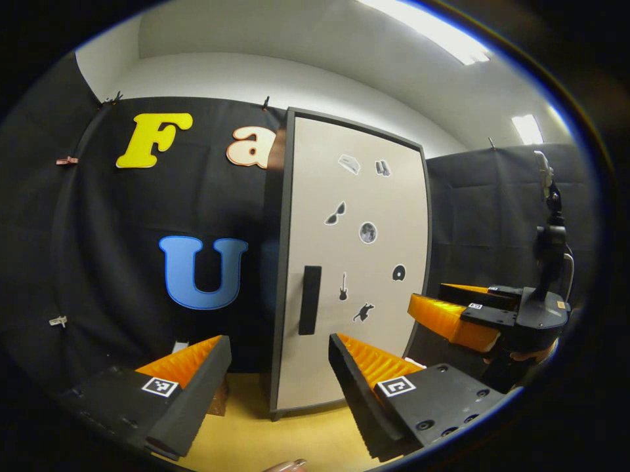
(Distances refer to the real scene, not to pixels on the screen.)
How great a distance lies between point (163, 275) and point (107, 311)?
328mm

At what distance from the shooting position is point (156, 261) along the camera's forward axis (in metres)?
0.586

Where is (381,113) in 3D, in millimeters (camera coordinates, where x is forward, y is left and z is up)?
(1415, -610, 1148)

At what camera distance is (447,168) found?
1128 millimetres

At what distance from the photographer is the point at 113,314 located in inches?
18.27

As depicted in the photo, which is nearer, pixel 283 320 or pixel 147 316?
pixel 283 320

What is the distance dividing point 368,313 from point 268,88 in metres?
1.387

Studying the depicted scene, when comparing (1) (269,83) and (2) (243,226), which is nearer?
(2) (243,226)

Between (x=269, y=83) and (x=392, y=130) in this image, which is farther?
(x=392, y=130)

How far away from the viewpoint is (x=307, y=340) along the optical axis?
378 millimetres

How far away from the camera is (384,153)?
0.445m

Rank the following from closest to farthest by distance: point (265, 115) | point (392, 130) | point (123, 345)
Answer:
1. point (123, 345)
2. point (265, 115)
3. point (392, 130)

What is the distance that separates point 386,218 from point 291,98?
44.90 inches

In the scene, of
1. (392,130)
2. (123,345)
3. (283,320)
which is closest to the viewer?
(283,320)

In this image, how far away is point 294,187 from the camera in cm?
37.9

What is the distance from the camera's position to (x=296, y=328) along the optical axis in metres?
0.370

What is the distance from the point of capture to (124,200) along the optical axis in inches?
20.56

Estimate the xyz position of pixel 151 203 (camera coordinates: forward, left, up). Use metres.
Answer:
(0.583, 0.580, 0.141)

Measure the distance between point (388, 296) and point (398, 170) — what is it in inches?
12.96

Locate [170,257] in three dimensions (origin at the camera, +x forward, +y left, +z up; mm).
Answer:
(616, 508, -86)

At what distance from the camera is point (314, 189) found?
0.390 m

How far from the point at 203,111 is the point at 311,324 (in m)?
0.999

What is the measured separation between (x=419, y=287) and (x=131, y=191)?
99.2 cm
